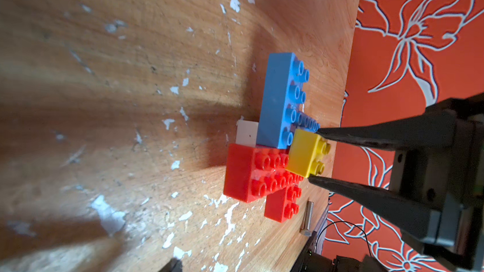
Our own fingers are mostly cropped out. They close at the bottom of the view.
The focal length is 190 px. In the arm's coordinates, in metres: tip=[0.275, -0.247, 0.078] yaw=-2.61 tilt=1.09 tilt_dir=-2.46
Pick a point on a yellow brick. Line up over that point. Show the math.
Yellow brick: at (310, 146)
Spot straight below the gripper: (180, 229)
Gap right in the image ≈ 0.078 m
Gap up in the image ≈ 0.039 m
Image right, in the arm's axes = (cos(yaw), sin(yaw)) = (cos(-2.61), sin(-2.61)) = (-0.862, -0.507)
Image up, in the arm's axes = (-sin(yaw), cos(yaw)) = (0.507, -0.862)
Move = gap right * image right + gap up * image up = 0.078 * (-0.862, -0.507) + 0.039 * (0.507, -0.862) = (-0.047, -0.073) m
Goal = tip + move = (0.275, -0.247) + (-0.047, -0.073) = (0.228, -0.320) m
Length of the move = sqrt((-0.047)^2 + (-0.073)^2) = 0.087 m
Lined up already (within 0.02 m)? 0.087 >= 0.02, so no
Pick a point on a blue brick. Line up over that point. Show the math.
Blue brick: at (287, 76)
Spot straight below the gripper: (180, 229)
Gap right in the image ≈ 0.069 m
Gap up in the image ≈ 0.086 m
Image right, in the arm's axes = (cos(yaw), sin(yaw)) = (cos(-2.61), sin(-2.61)) = (-0.862, -0.507)
Image up, in the arm's axes = (-sin(yaw), cos(yaw)) = (0.507, -0.862)
Move = gap right * image right + gap up * image up = 0.069 * (-0.862, -0.507) + 0.086 * (0.507, -0.862) = (-0.016, -0.109) m
Goal = tip + move = (0.275, -0.247) + (-0.016, -0.109) = (0.259, -0.356) m
Length of the move = sqrt((-0.016)^2 + (-0.109)^2) = 0.110 m
Lined up already (within 0.02 m)? 0.110 >= 0.02, so no
